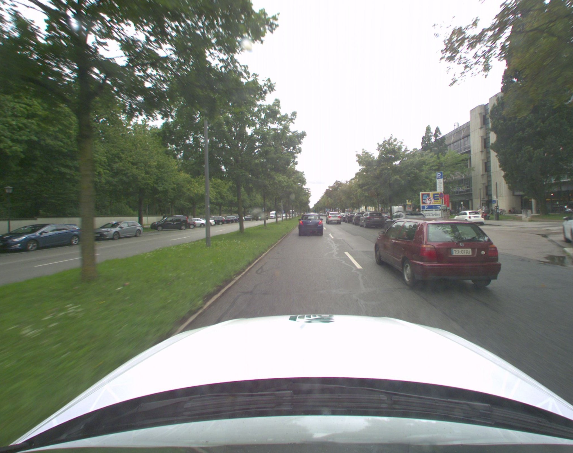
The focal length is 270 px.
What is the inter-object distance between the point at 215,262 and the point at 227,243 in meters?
5.03

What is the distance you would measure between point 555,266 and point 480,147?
51.2 m

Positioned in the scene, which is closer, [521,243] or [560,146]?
[521,243]

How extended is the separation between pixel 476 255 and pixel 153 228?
35443 mm

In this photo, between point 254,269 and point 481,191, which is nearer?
point 254,269

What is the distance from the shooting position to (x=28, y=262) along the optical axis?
1159cm

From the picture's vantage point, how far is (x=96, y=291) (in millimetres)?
4845

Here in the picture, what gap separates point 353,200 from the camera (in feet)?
155

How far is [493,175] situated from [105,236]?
55.3m

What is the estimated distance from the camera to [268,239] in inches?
557

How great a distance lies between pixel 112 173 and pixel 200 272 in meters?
22.8

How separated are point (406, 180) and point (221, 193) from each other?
4063 cm

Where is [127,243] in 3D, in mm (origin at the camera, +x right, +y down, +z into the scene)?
(-10157, 1056, 18533)

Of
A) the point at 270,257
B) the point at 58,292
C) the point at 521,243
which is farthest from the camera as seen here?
the point at 521,243

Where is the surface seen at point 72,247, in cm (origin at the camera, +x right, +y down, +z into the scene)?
(-1300, 125, 1791)

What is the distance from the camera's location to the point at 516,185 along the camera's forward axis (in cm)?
2946

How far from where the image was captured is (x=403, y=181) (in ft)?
75.4

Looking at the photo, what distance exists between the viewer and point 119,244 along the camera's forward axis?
1866 centimetres

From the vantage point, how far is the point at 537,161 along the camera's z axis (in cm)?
2459

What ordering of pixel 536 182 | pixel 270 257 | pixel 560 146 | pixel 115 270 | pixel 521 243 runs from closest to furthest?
pixel 115 270, pixel 270 257, pixel 521 243, pixel 560 146, pixel 536 182

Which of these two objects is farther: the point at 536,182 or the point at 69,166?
the point at 536,182

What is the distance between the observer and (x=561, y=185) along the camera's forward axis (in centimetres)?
3000

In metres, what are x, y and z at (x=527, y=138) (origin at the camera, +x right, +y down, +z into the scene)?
(24.64, -8.81, 25.49)
